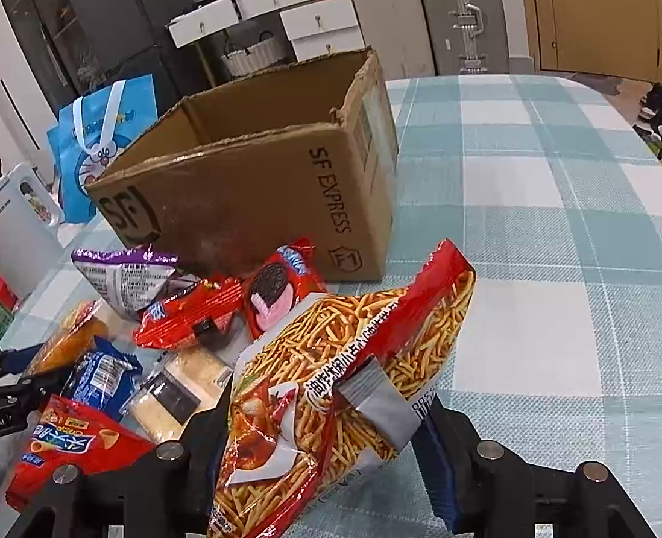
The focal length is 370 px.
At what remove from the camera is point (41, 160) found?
108.53 inches

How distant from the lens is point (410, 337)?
0.096m

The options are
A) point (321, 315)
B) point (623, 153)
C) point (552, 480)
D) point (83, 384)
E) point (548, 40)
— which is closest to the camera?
point (552, 480)

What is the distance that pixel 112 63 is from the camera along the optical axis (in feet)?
6.385

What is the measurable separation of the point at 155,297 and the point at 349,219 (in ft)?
0.462

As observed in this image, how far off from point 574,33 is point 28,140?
465.5 cm

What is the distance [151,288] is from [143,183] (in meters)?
0.072

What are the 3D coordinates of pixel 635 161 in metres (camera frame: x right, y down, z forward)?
(0.309, -0.114, 0.269)

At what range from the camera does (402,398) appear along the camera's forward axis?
3.49 inches

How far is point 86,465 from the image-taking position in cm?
13.9

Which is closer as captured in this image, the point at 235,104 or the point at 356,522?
the point at 356,522

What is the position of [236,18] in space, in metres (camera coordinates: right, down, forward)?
(-0.535, -1.438, 1.716)

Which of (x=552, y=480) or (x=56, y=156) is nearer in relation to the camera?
(x=552, y=480)

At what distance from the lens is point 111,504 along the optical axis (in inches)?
2.26

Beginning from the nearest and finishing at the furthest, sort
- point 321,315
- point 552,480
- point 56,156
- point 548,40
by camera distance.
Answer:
1. point 552,480
2. point 321,315
3. point 56,156
4. point 548,40

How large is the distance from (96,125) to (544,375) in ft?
2.653

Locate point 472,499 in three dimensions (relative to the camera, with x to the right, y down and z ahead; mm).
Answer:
(30, 48, 63)

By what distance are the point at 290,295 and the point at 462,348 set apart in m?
0.098

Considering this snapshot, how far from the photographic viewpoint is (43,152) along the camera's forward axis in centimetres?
269.5

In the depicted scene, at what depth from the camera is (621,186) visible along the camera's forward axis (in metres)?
0.251

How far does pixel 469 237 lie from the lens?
0.255 m

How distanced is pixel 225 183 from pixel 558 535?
0.223 m

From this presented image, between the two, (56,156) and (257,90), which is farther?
(56,156)
